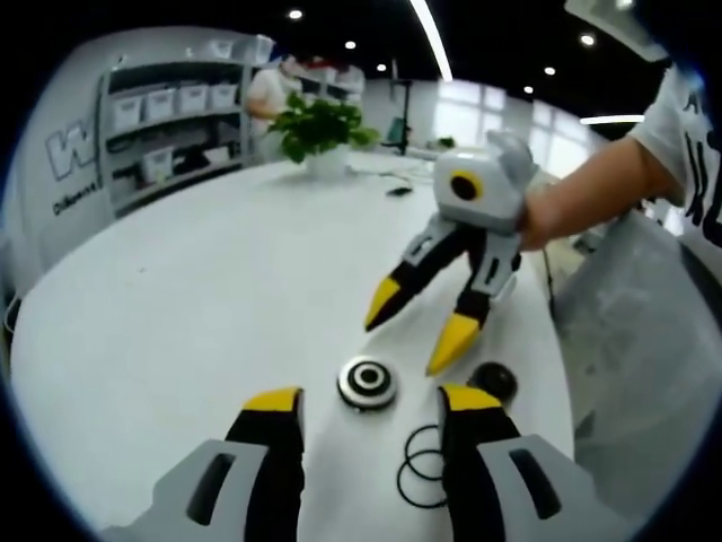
How far back from the point at <486, 189> is the point at <200, 130> along the optical axis, in centimeters? Round it. 154 cm.
Please compare the point at <381, 111> and the point at <196, 239> and say which is nearer to the camera. The point at <196, 239>.
So how much further back is the point at <390, 165> than the point at <183, 248>, then, in centimeters? Round it. 80 cm.
